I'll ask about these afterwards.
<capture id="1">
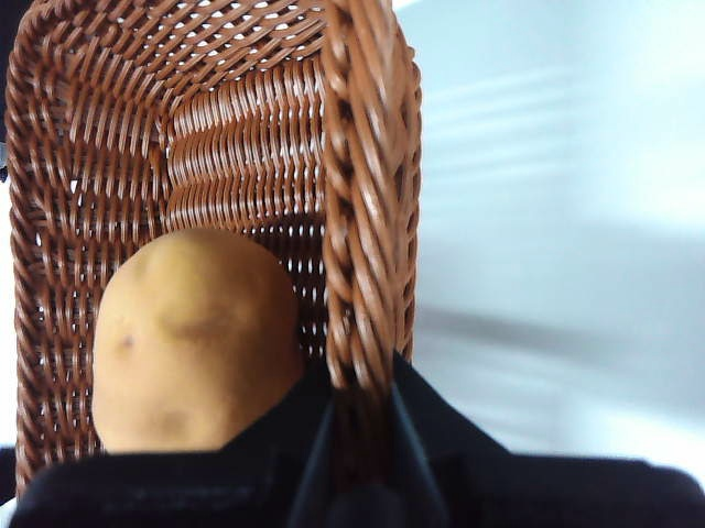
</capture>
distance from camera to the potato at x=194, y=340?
14.1 cm

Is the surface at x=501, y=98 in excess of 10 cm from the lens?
Yep

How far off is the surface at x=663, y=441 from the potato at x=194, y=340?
16.9 cm

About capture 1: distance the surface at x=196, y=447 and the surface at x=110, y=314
4.9 cm

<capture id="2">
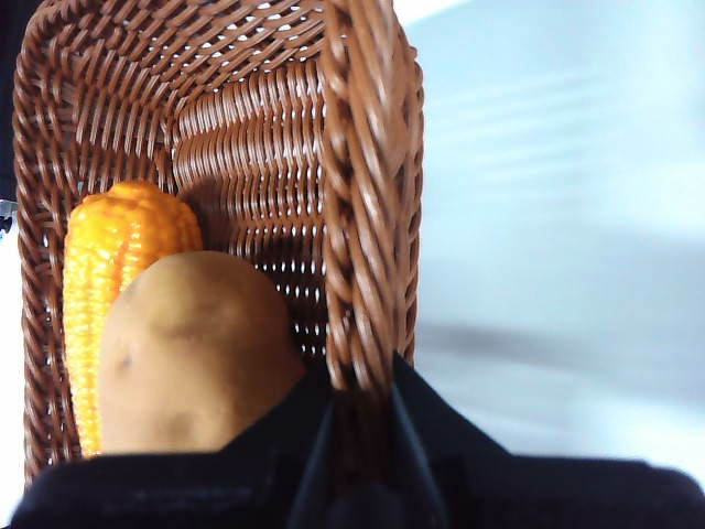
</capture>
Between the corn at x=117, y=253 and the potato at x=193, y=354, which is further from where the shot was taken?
The corn

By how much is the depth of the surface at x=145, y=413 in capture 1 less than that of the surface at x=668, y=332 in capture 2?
6.0 cm

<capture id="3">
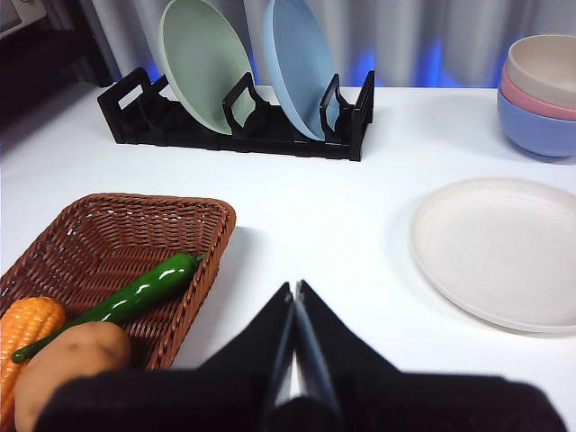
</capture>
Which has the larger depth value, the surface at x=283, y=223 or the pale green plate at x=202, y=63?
The pale green plate at x=202, y=63

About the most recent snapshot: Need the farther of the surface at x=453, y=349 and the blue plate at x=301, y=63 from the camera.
The blue plate at x=301, y=63

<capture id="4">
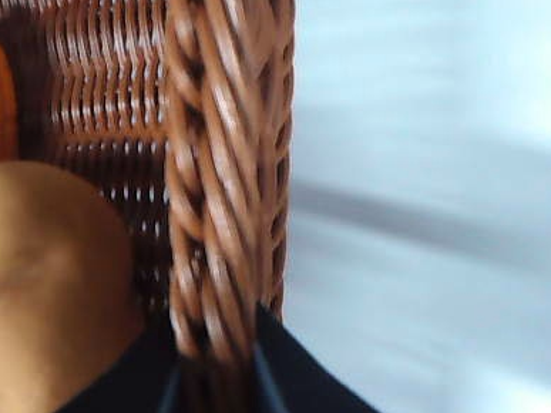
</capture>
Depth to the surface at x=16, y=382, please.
13.2 cm

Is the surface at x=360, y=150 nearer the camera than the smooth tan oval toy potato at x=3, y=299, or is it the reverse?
The smooth tan oval toy potato at x=3, y=299

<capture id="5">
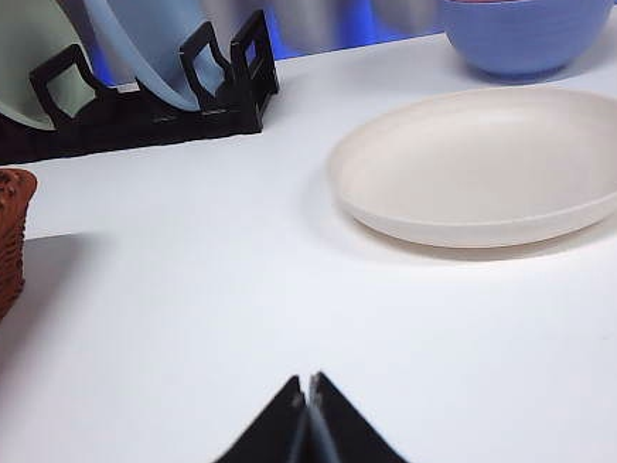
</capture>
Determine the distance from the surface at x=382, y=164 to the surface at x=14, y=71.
38.7 cm

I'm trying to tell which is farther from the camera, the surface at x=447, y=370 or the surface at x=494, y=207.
The surface at x=494, y=207

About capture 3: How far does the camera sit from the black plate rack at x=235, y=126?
59.7 cm

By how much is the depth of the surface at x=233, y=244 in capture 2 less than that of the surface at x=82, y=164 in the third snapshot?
42.0 cm

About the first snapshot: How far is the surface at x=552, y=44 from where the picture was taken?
23.5 cm

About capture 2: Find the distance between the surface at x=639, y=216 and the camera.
21.6 cm

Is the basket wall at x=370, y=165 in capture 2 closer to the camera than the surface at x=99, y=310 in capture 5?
Yep

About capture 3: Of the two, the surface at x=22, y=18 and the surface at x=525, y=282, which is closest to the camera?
The surface at x=525, y=282

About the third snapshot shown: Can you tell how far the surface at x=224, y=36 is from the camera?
64.2 cm

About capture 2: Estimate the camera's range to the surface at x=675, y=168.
21.0 cm

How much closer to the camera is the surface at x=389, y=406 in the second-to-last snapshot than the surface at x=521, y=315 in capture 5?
7.7 cm

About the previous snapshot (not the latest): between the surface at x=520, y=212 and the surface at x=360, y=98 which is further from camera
The surface at x=360, y=98

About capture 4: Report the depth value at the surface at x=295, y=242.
25.2 cm

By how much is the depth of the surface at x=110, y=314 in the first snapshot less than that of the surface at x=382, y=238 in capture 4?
7.9 cm

